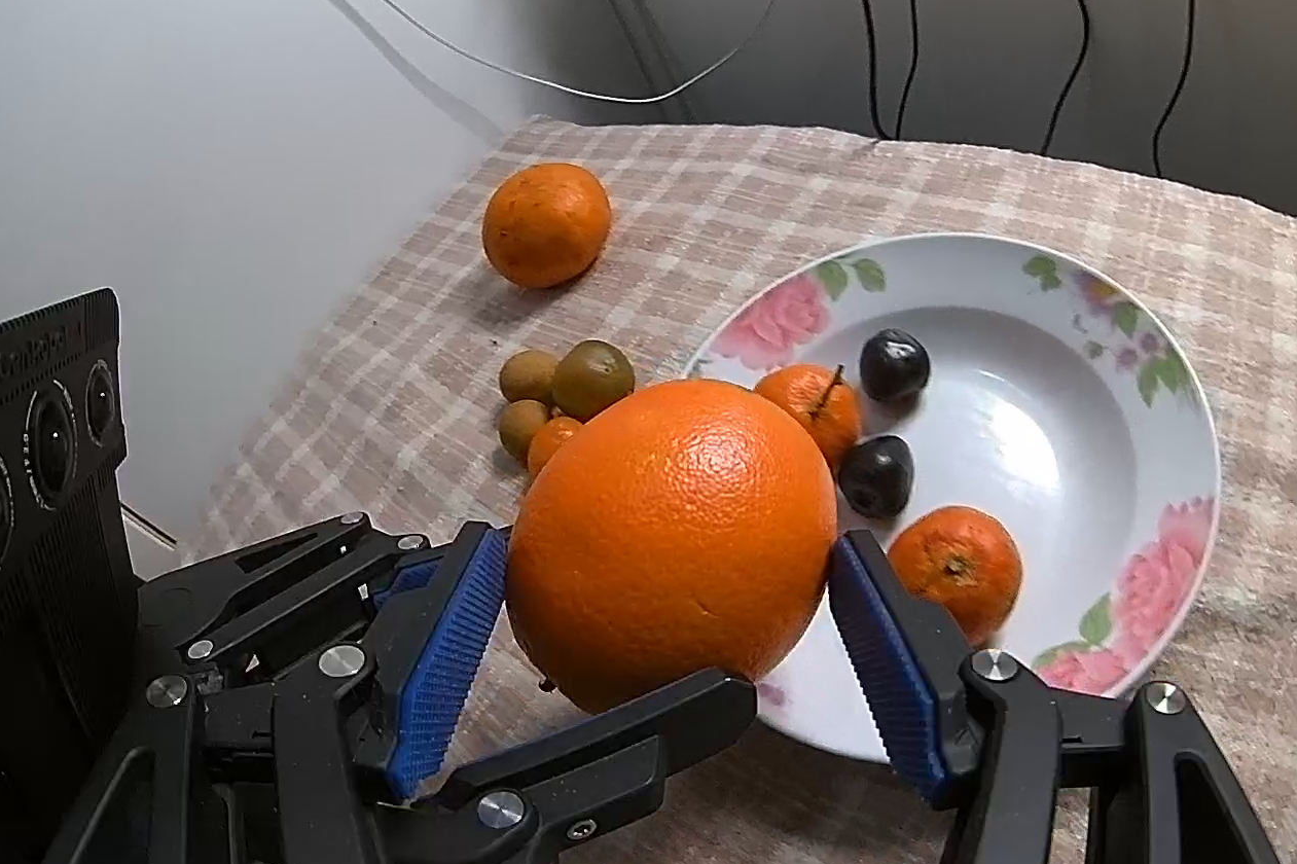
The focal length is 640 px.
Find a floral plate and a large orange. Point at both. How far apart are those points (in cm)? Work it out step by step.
Floral plate: at (1058, 416), depth ≈ 17.8 cm
Large orange: at (670, 541), depth ≈ 10.3 cm
Gap across the image ≈ 13.0 cm
Depth gap = 17.8 - 10.3 = 7.5 cm
Distance = sqrt(gap across the image^2 + depth gap^2) = sqrt(13.0^2 + 7.5^2) = 15.0 cm
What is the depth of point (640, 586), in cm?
10.1
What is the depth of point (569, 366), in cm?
25.9
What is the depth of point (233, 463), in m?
0.365
